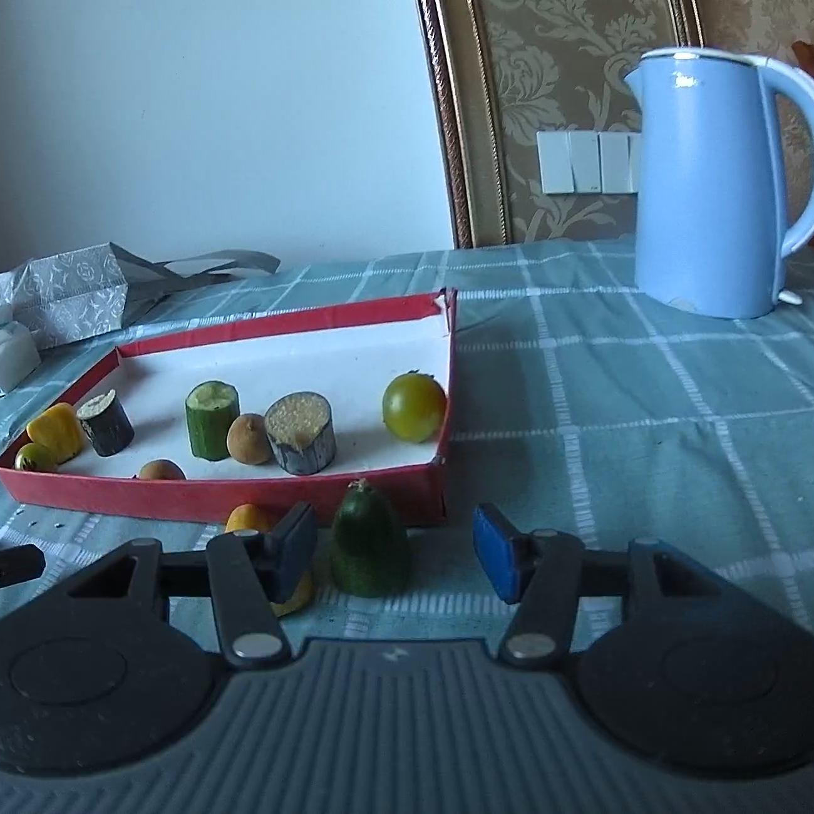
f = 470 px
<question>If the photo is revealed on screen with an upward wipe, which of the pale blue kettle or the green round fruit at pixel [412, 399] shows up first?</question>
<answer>the green round fruit</answer>
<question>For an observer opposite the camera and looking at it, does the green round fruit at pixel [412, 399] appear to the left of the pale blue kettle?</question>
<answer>no</answer>
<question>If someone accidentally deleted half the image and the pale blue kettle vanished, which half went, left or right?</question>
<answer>right</answer>
